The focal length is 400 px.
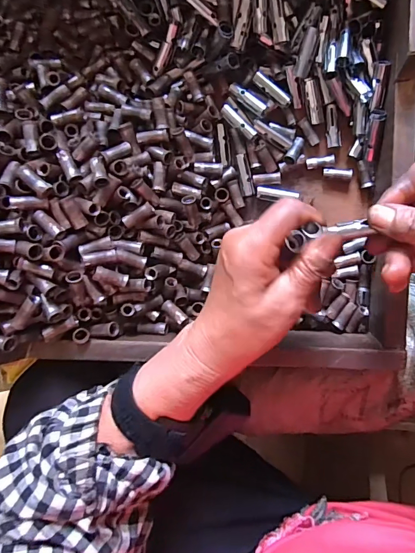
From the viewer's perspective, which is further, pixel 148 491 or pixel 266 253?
pixel 148 491

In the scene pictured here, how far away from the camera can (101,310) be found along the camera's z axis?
0.35 m

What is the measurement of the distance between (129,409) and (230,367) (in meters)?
0.08

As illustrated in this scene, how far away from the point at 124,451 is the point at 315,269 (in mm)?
178

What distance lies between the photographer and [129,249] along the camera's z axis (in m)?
0.33

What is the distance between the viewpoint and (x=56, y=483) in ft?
0.94

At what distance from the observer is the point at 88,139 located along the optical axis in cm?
30.6

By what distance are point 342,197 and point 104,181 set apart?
0.656ft

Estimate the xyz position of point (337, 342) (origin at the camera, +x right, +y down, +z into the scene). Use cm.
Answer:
(10.7, 5.2, 32.0)

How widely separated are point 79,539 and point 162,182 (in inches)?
10.02

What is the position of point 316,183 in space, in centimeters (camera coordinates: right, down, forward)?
(9.9, -8.5, 34.1)

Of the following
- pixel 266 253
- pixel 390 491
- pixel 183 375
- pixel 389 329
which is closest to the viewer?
pixel 266 253

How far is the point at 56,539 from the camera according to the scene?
0.29 metres

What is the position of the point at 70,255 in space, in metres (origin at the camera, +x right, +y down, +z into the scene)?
(-0.102, -0.018, 0.319)

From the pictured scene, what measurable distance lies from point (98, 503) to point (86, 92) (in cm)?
30.4

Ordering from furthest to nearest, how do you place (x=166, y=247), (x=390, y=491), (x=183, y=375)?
(x=390, y=491) > (x=166, y=247) > (x=183, y=375)

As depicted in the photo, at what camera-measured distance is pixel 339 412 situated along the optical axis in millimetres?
379

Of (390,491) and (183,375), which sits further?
(390,491)

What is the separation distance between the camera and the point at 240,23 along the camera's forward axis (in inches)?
11.61

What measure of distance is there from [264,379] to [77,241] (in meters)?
0.21

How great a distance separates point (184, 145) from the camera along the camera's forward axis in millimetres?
329

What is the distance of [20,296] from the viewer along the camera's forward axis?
1.041ft

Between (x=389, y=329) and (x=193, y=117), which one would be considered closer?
(x=389, y=329)
